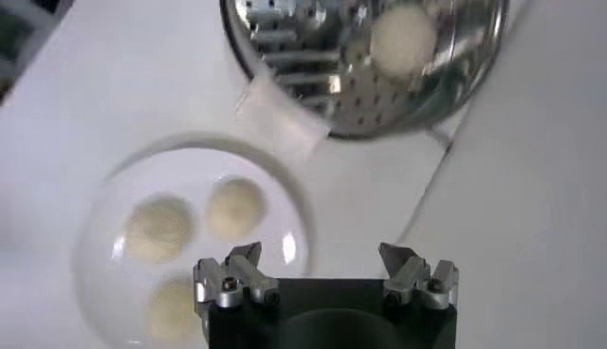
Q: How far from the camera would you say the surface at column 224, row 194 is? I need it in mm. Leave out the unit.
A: 455
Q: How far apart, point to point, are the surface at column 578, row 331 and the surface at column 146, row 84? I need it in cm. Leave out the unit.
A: 56.4
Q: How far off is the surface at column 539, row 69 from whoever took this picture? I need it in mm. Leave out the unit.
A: 456
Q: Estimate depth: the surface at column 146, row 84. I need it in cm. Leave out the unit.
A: 42.9
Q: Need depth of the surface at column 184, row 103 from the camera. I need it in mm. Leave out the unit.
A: 442
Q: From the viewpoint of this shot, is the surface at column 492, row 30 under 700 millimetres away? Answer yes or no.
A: yes
